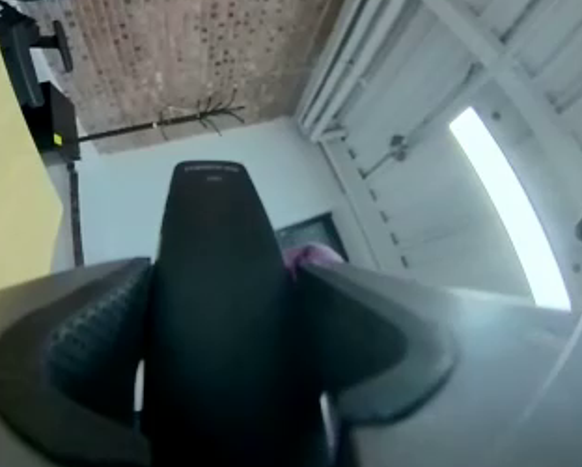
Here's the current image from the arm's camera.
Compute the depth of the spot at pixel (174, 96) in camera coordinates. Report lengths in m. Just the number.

1.948

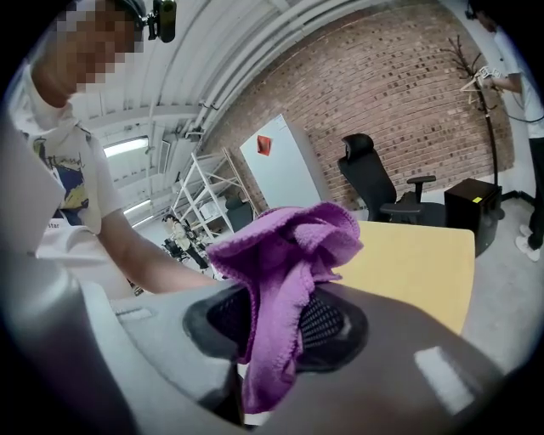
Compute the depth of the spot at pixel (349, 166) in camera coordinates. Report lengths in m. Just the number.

0.783

